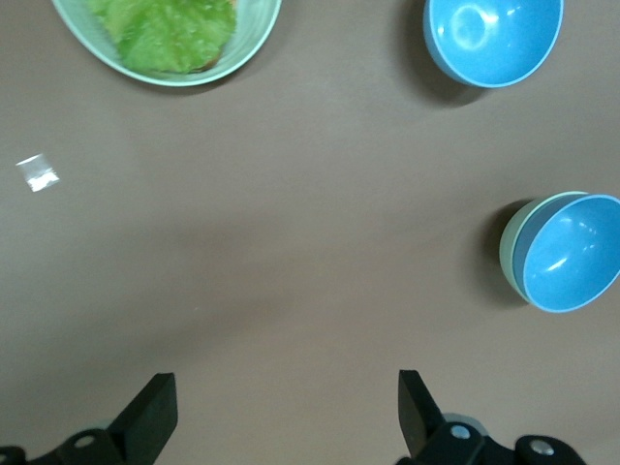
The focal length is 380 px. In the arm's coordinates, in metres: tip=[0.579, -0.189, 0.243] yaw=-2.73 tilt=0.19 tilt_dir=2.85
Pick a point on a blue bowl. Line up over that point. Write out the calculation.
Blue bowl: pixel (485, 43)
Going straight down, the gripper lands at: (268, 245)
Gap right in the picture ≈ 0.236 m
Gap up in the picture ≈ 0.208 m
Picture right, in the arm's axes = (cos(yaw), sin(yaw)) = (cos(-2.73), sin(-2.73)) = (-0.916, -0.400)
Picture up, in the arm's axes = (-sin(yaw), cos(yaw)) = (0.400, -0.916)
Move = gap right · picture right + gap up · picture up = 0.236 · (-0.916, -0.400) + 0.208 · (0.400, -0.916) = (-0.133, -0.285) m
Goal = tip + move = (0.579, -0.189) + (-0.133, -0.285) = (0.446, -0.474) m
Length of the move = √((-0.133)² + (-0.285)²) = 0.315 m
Lined up to begin with (within 0.02 m)? 0.315 ≥ 0.02, so no
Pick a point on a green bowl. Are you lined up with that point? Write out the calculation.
Green bowl: pixel (257, 15)
Going straight down, the gripper lands at: (268, 245)
Gap right in the picture ≈ -0.002 m
Gap up in the picture ≈ 0.227 m
Picture right, in the arm's axes = (cos(yaw), sin(yaw)) = (cos(-2.73), sin(-2.73)) = (-0.916, -0.400)
Picture up, in the arm's axes = (-sin(yaw), cos(yaw)) = (0.400, -0.916)
Move = gap right · picture right + gap up · picture up = -0.002 · (-0.916, -0.400) + 0.227 · (0.400, -0.916) = (0.093, -0.207) m
Goal = tip + move = (0.579, -0.189) + (0.093, -0.207) = (0.672, -0.396) m
Length of the move = √(0.093² + (-0.207)²) = 0.227 m
Lined up (within 0.02 m)? 0.227 ≥ 0.02, so no
